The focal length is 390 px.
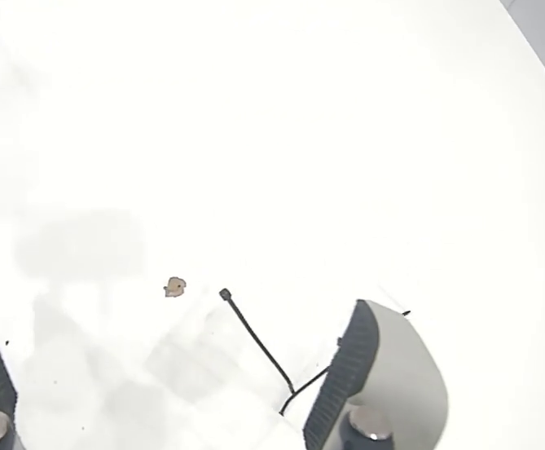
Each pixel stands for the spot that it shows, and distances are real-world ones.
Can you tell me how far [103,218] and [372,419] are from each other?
0.602 feet

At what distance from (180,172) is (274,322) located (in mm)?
111

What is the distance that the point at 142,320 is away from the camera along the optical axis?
0.712 feet

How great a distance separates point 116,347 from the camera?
208 mm

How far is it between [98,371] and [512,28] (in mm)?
438

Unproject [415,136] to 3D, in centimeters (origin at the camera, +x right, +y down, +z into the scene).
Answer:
(10.3, -6.5, 33.2)

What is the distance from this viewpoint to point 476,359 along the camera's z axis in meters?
0.328

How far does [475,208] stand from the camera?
350mm

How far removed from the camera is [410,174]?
0.325 metres

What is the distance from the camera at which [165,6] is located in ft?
0.833

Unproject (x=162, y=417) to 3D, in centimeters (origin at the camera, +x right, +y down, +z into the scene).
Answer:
(-6.3, 11.1, 21.3)

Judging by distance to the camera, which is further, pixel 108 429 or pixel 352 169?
pixel 352 169

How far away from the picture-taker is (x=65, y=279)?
201mm

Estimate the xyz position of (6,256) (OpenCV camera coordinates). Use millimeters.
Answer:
(-141, 14, 188)

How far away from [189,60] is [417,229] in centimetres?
20.0

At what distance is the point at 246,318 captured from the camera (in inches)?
9.73

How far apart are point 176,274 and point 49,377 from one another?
0.301 feet

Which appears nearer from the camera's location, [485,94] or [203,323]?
[203,323]

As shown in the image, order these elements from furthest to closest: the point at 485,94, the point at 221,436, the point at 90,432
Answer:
the point at 485,94 > the point at 221,436 > the point at 90,432

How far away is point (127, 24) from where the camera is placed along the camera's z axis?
24.0 centimetres

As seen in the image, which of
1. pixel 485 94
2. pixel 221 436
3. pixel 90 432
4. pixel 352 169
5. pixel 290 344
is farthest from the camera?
pixel 485 94

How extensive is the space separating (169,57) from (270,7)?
3.31 inches

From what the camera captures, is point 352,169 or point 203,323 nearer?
point 203,323
